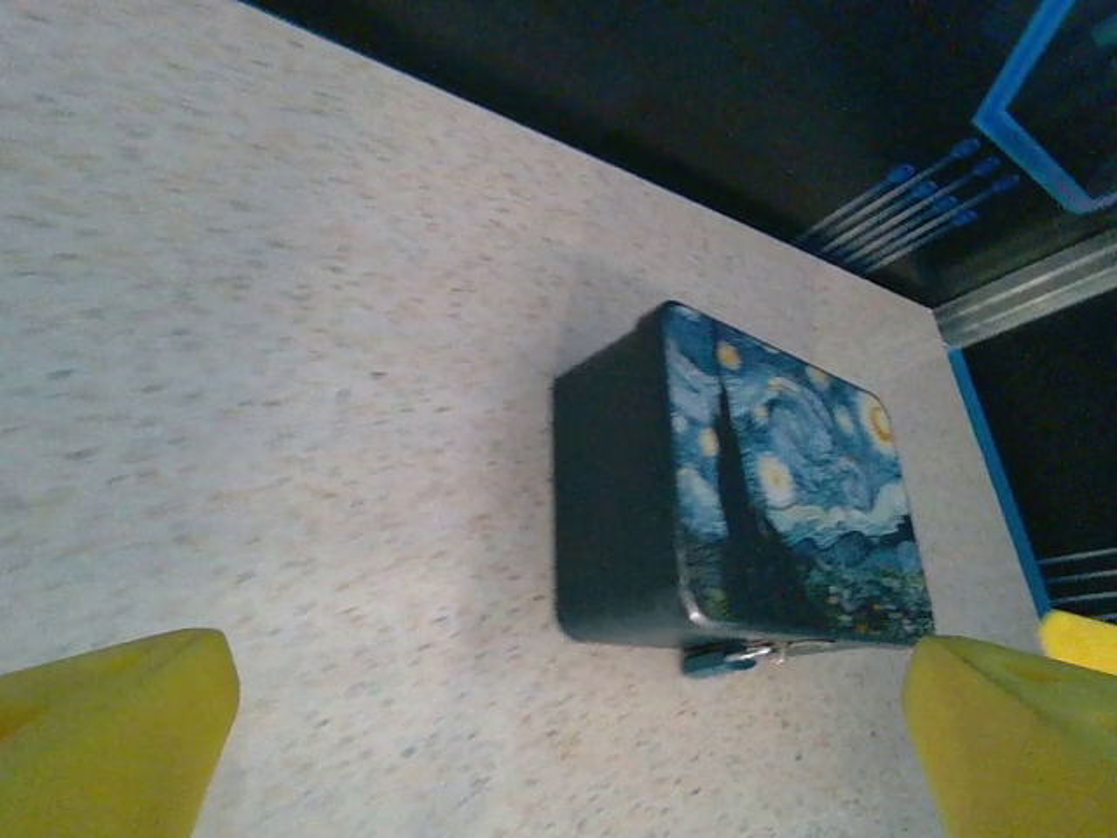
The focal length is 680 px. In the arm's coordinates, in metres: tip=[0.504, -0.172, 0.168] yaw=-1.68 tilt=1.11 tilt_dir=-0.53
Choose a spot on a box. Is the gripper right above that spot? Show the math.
Box: at (732, 491)
Spot straight below the gripper: (246, 721)
Offset right in the image ≈ 0.139 m
Offset up in the image ≈ 0.084 m
Image right, in the arm's axes = (cos(yaw), sin(yaw)) = (cos(-1.68), sin(-1.68)) = (-0.109, -0.994)
Image up, in the arm's axes = (-sin(yaw), cos(yaw)) = (0.994, -0.109)
Move = offset right × image right + offset up × image up = 0.139 × (-0.109, -0.994) + 0.084 × (0.994, -0.109) = (0.068, -0.147) m
Target = tip + move = (0.504, -0.172) + (0.068, -0.147) = (0.572, -0.319) m
Length of the move = √(0.068² + (-0.147)²) = 0.162 m
Lined up (within 0.02 m)? 0.162 ≥ 0.02, so no
